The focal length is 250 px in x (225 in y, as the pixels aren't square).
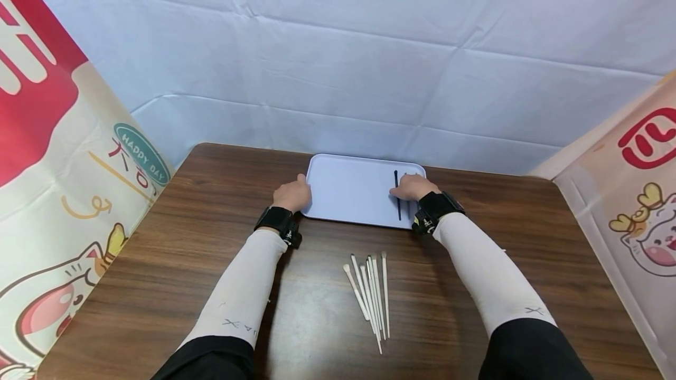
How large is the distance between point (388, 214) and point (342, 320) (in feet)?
0.879

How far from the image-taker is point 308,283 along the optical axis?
1.619 feet

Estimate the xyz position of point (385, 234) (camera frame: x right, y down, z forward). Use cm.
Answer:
(12.2, 11.3, 57.6)

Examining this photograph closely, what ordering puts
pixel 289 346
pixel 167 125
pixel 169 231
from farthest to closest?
pixel 167 125
pixel 169 231
pixel 289 346

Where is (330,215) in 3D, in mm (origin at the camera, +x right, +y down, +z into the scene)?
(-3, 67, 591)

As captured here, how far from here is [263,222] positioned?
1.530 feet

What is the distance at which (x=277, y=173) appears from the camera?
2.225 feet

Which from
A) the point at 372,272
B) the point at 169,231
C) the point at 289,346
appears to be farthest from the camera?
the point at 169,231

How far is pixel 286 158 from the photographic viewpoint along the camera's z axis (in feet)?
2.339

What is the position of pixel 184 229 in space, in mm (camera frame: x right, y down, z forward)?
(-328, 100, 560)

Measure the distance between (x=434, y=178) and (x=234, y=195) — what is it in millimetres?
520

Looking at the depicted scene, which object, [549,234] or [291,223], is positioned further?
[549,234]

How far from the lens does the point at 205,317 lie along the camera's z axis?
1.046 ft

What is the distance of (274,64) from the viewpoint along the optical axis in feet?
1.588

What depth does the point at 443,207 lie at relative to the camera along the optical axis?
17.56 inches

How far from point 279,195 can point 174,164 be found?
1.297 feet

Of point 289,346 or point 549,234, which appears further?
point 549,234

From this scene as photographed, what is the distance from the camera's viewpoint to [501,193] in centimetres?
64.4

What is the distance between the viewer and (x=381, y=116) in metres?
0.574

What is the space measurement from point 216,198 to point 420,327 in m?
0.535

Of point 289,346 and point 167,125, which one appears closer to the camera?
point 289,346

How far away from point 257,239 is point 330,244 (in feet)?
0.581

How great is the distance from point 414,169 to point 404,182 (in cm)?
12.8
